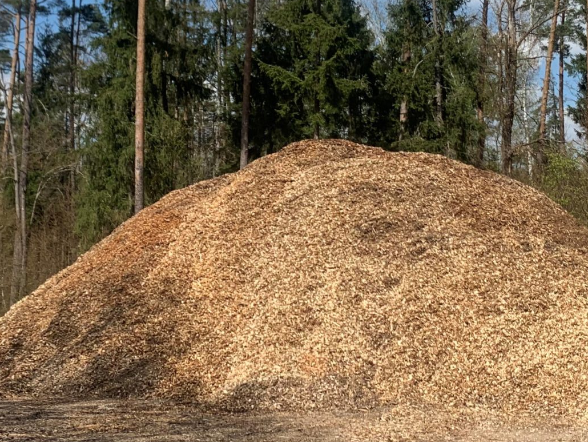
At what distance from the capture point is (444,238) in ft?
42.5

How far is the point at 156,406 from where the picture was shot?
35.0 ft

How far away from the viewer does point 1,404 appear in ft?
36.4

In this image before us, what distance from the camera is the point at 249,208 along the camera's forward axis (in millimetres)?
14942

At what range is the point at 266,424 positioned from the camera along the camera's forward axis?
9.66 meters

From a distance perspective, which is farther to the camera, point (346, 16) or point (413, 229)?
point (346, 16)

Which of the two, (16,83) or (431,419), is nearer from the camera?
(431,419)

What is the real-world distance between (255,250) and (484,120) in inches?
568

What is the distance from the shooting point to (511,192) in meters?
15.1

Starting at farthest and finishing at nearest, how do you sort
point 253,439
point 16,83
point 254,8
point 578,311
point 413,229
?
point 16,83 > point 254,8 > point 413,229 > point 578,311 > point 253,439

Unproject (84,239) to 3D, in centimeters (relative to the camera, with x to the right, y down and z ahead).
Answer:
(-561, 46, 2256)

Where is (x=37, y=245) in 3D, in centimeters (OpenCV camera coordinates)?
(-702, 62, 2304)

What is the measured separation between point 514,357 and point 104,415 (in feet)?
16.4

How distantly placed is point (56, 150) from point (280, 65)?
789cm

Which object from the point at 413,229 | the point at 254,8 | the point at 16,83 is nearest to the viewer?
the point at 413,229

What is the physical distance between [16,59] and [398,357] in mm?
22226

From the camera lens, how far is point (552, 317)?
36.9ft

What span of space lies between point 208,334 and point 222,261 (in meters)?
1.76

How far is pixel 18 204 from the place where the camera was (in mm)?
24059

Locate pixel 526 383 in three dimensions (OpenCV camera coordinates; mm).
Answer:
(2710, 1857, 10377)

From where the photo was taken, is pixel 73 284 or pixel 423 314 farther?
pixel 73 284

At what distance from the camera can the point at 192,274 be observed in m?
13.7

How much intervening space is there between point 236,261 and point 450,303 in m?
3.63
